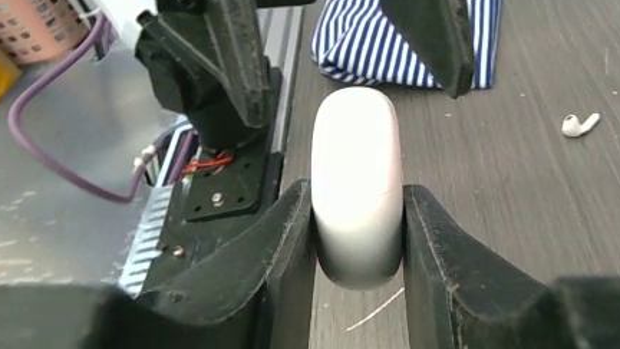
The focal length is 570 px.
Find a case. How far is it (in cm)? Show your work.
Pixel: (355, 184)
Endpoints: (352, 86), (360, 289)
Size in the image = √((360 − 352)² + (289 − 86)²) = 203 px
Actual size ≈ 4.6 cm
Distance = focal length × actual size / size in the image = 570 × 4.6 / 203 = 12.9 cm
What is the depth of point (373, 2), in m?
0.608
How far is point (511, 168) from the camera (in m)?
0.425
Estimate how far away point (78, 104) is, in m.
0.702
